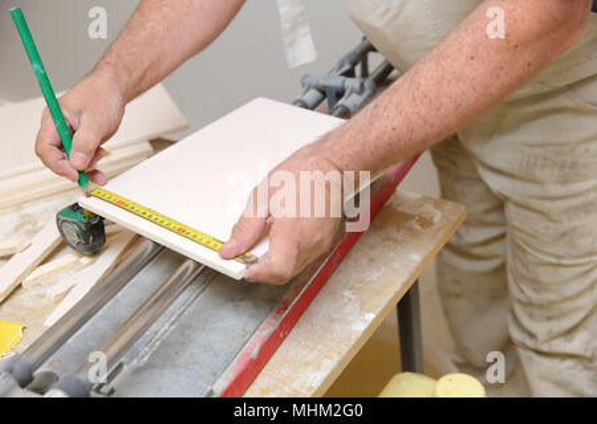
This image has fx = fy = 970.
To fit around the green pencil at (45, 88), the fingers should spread 0.4 in.
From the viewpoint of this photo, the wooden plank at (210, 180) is 44.0 in away.
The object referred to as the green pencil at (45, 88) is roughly 8.5 in long.
